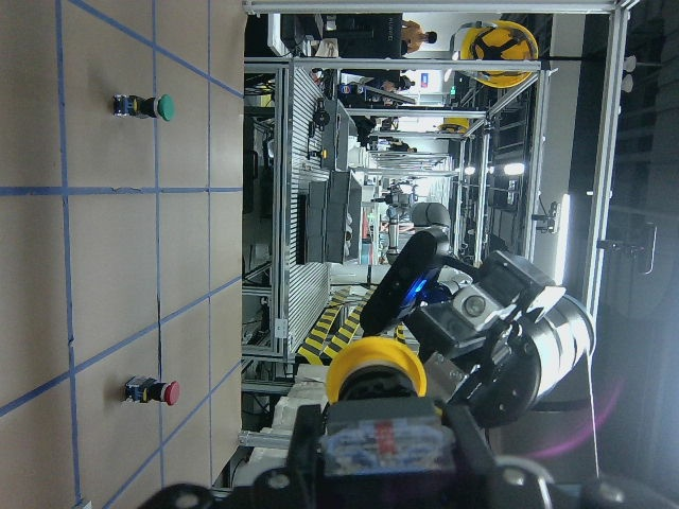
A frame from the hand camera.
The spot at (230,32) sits 114.8 centimeters from the camera.
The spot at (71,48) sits 61.3 centimeters from the camera.
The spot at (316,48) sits 201.6 centimeters from the camera.
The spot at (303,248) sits 211.1 centimeters from the camera.
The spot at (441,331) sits 25.0 centimeters from the camera.
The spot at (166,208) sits 89.0 centimeters from the camera.
